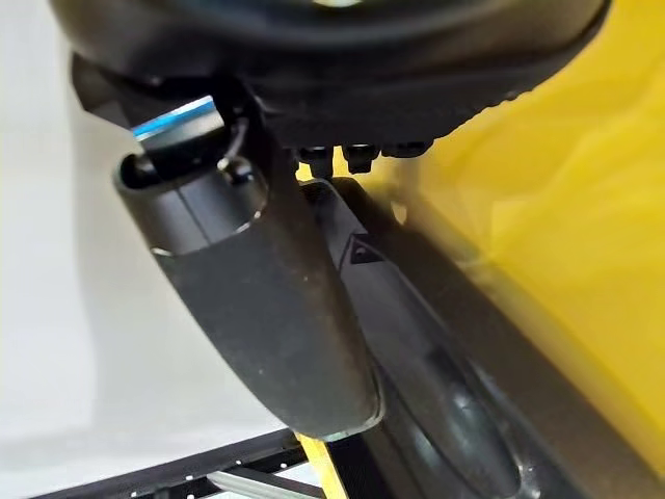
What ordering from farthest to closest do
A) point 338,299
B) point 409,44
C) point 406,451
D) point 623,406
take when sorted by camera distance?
point 406,451, point 623,406, point 338,299, point 409,44

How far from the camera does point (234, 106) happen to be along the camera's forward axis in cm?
4.8

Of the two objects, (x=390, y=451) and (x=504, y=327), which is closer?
(x=504, y=327)

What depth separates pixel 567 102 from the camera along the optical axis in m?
0.105

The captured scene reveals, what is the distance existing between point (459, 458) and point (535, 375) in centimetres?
5.5

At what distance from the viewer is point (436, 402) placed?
14.0 cm

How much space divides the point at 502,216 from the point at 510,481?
0.098 meters

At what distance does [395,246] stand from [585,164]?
74mm

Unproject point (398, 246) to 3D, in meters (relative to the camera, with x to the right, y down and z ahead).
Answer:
(0.032, -0.005, 0.147)

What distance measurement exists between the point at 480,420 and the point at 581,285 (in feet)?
0.208

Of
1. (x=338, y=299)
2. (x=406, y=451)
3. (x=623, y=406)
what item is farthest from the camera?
(x=406, y=451)

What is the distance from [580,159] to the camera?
0.103 m

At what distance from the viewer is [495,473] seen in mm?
118

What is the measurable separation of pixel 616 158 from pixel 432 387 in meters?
0.108

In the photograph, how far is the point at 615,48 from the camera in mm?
92

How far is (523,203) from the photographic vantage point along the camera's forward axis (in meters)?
0.119

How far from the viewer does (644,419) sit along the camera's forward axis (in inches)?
3.48

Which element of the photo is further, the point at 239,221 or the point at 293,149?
the point at 293,149

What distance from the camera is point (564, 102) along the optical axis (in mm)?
106

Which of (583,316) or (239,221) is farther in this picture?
(583,316)

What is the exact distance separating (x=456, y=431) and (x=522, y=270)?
0.243 ft

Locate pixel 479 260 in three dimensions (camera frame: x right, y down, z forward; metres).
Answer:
(0.063, 0.001, 0.132)

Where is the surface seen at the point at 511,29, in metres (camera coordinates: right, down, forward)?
(0.025, -0.031, 0.043)
